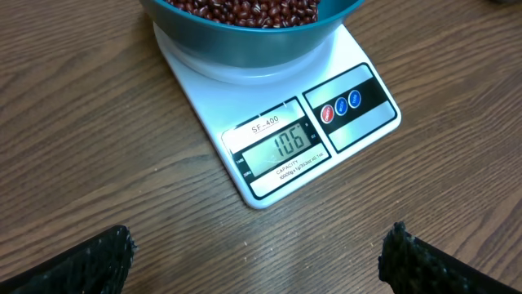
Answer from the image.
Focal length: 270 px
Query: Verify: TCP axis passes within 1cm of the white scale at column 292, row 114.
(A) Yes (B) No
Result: (B) No
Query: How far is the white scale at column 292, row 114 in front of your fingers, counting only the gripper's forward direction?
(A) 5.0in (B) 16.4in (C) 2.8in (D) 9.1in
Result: (A) 5.0in
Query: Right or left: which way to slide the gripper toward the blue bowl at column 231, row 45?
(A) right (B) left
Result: (B) left
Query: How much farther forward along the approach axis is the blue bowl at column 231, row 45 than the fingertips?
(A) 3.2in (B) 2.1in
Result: (A) 3.2in
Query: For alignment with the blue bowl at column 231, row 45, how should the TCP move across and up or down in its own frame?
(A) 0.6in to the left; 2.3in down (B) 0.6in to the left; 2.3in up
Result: (B) 0.6in to the left; 2.3in up
